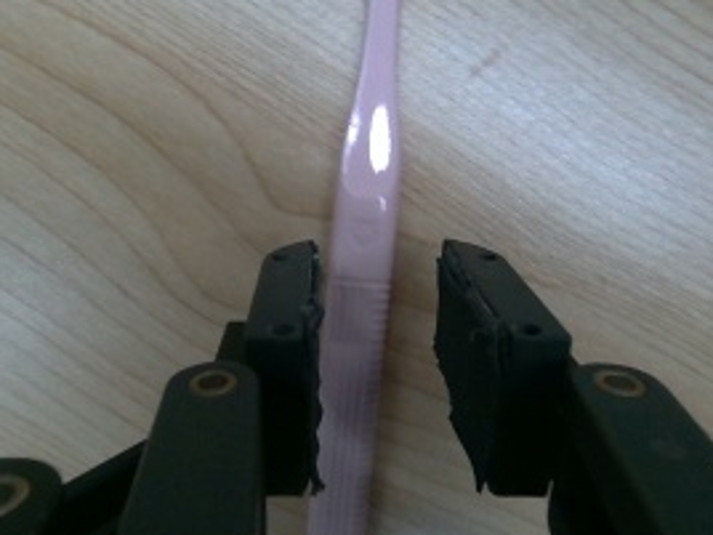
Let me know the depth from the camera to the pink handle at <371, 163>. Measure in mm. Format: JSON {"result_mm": 120}
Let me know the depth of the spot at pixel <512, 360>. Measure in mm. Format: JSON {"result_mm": 72}
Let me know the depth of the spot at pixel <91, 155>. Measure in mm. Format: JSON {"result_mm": 123}
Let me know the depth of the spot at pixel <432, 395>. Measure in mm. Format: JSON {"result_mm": 126}
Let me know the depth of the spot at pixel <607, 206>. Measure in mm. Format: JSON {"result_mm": 119}
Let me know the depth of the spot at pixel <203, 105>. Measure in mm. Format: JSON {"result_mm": 120}
